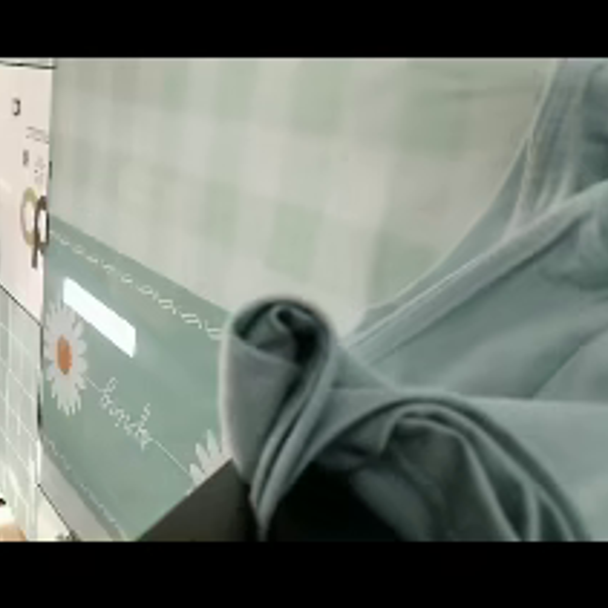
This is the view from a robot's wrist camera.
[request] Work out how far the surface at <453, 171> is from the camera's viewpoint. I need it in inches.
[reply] 11.7 in
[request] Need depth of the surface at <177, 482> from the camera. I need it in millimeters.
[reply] 500 mm
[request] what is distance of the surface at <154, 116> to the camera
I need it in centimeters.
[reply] 49.2 cm
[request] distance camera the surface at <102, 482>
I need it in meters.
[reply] 0.616 m
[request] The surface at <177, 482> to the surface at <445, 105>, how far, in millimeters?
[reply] 342 mm
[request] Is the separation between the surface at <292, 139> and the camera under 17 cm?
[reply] No
